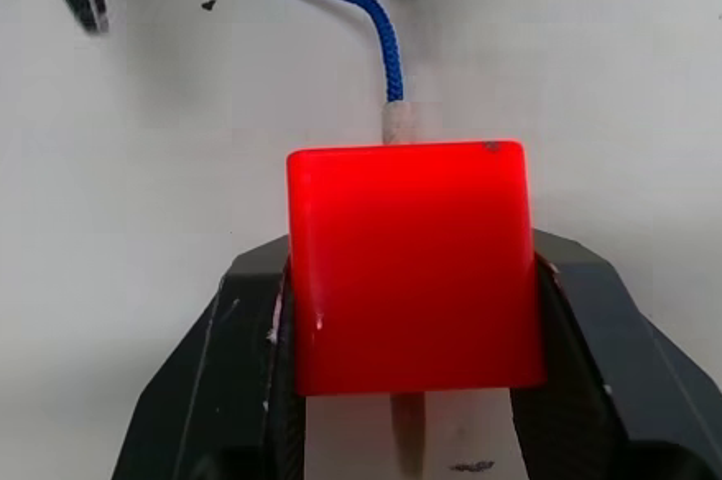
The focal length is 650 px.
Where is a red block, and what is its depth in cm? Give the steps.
Location: (415, 285)
Endpoints: (409, 145), (421, 389)
Apparent span = √((421 − 409)² + (389 − 145)²) = 244 px
Real span ≈ 2.9 cm
Depth = focal length × real span ÷ apparent span = 650 × 2.9 ÷ 244 = 7.7 cm
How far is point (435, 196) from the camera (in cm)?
7.7
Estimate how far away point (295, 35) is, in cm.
11.2
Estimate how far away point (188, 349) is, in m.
0.068
